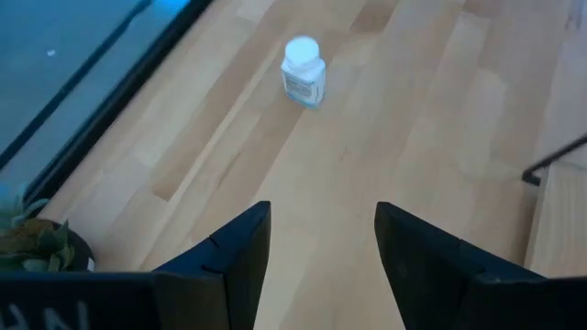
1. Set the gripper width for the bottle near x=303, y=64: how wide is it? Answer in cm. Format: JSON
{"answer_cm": 5.1}
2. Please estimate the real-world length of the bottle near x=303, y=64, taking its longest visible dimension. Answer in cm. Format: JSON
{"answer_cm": 8.4}
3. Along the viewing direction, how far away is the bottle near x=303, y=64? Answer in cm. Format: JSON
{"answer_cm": 33.7}
